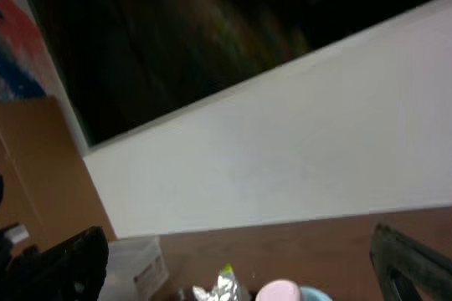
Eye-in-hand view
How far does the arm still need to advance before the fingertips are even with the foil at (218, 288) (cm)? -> around 22.8 cm
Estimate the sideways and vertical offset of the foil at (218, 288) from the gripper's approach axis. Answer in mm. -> left 25 mm / down 311 mm
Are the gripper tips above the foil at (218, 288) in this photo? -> yes
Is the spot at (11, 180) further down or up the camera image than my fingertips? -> up
